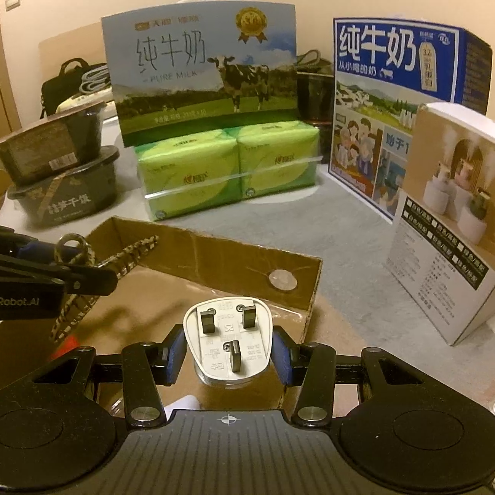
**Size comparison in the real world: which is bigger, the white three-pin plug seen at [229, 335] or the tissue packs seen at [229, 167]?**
the tissue packs

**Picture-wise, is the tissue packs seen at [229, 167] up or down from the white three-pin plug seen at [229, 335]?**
up

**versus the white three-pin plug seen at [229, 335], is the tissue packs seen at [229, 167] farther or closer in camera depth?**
farther

